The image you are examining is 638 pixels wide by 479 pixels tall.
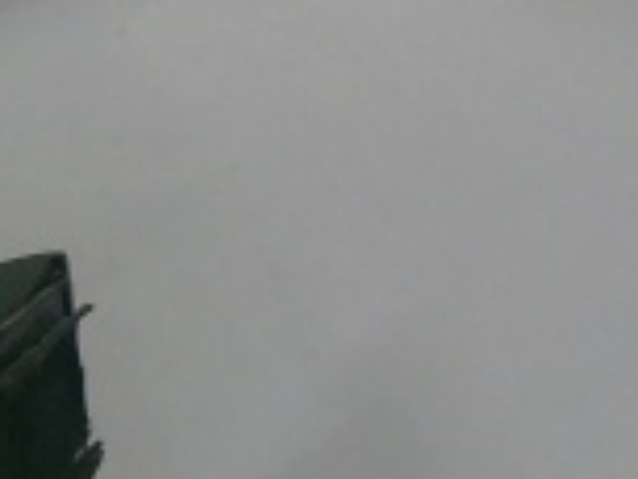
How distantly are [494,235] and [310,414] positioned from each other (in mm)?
69

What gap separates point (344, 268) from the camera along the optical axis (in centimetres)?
19.3

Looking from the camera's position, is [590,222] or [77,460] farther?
[590,222]

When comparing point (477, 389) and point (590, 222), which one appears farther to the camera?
point (590, 222)

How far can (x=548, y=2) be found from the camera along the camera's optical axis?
28.3 cm

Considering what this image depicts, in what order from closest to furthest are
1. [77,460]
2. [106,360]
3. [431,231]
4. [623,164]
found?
[77,460], [106,360], [431,231], [623,164]

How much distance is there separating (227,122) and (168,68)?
0.022 m

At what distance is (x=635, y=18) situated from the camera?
288mm

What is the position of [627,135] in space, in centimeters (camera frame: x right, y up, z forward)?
(8.4, 2.8, 24.7)

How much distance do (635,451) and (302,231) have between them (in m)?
0.083

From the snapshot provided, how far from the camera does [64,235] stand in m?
0.184

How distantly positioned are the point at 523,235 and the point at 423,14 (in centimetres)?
8.3

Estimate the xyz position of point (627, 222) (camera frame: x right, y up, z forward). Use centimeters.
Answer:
(7.7, 0.4, 22.3)

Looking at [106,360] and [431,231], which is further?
[431,231]

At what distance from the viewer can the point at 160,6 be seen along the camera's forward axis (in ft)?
0.787

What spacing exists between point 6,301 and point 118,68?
140mm

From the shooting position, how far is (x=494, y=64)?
25.5 centimetres

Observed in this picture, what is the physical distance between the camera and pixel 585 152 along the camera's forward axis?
0.237 m

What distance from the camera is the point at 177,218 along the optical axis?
0.193 meters

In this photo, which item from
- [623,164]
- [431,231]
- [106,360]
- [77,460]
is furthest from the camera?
[623,164]

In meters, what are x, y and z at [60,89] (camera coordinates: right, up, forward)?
(-0.058, 0.033, 0.212)

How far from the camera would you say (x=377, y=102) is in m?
0.233
